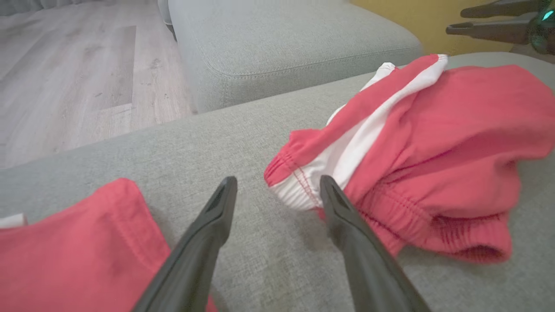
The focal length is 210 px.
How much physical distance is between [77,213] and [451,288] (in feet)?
0.664

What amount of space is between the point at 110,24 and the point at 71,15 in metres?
0.685

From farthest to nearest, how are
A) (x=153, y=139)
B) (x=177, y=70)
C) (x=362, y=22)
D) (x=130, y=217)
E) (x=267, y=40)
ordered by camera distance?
1. (x=177, y=70)
2. (x=362, y=22)
3. (x=267, y=40)
4. (x=153, y=139)
5. (x=130, y=217)

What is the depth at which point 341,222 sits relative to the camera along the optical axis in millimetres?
79

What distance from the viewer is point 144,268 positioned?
0.300ft

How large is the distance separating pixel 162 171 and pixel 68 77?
1.389 meters

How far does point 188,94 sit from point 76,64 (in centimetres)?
80.9

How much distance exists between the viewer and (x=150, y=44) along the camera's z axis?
4.285 feet

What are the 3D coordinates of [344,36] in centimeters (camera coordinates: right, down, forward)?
(14.5, -28.2, 45.4)

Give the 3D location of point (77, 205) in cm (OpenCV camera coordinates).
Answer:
(-11.3, 2.3, 11.5)

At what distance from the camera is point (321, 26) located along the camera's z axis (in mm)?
469

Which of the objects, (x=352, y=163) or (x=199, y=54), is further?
(x=199, y=54)

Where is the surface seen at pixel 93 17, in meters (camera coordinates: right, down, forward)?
(-1.616, -1.308, 1.757)

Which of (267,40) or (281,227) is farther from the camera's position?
(267,40)

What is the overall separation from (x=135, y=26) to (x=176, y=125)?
1927 millimetres

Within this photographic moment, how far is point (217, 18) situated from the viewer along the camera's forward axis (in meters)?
0.513

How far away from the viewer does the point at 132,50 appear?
1250mm

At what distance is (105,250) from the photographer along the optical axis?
0.293 ft

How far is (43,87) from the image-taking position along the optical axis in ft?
3.205

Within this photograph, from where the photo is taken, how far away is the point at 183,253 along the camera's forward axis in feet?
0.219

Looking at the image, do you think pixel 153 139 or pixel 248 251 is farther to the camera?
pixel 153 139

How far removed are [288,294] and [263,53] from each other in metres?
0.406

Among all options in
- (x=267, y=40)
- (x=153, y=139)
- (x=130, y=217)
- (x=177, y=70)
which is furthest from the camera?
(x=177, y=70)
